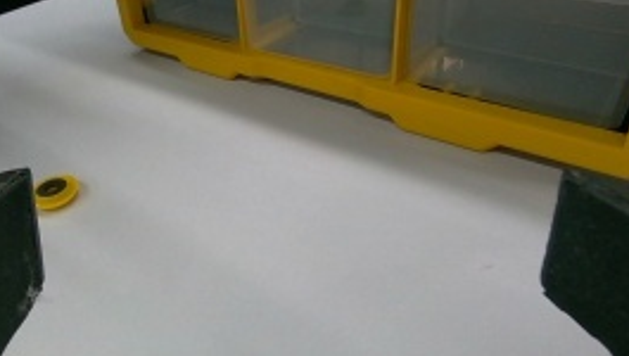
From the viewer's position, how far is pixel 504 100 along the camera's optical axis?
0.964 feet

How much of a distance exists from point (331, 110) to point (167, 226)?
14.1 centimetres

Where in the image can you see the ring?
[55, 191]

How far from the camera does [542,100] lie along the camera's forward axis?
28.3cm

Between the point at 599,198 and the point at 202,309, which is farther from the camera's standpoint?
the point at 202,309

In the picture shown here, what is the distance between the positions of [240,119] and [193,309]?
0.516 feet

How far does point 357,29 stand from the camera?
32.0cm

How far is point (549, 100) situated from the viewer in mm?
281

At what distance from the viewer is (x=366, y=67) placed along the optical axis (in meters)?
0.330

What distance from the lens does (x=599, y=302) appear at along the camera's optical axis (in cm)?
9.2

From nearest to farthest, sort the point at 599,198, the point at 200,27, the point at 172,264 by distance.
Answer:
the point at 599,198, the point at 172,264, the point at 200,27

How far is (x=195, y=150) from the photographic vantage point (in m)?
0.311

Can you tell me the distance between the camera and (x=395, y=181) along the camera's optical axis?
0.918 feet

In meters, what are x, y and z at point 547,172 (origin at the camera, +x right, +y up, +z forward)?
(0.117, 0.004, 0.282)

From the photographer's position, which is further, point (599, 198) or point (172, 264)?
point (172, 264)

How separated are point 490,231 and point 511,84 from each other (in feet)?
0.288

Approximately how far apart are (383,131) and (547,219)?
10.5 centimetres

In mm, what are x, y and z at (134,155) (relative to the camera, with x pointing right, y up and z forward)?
(-112, 14, 308)
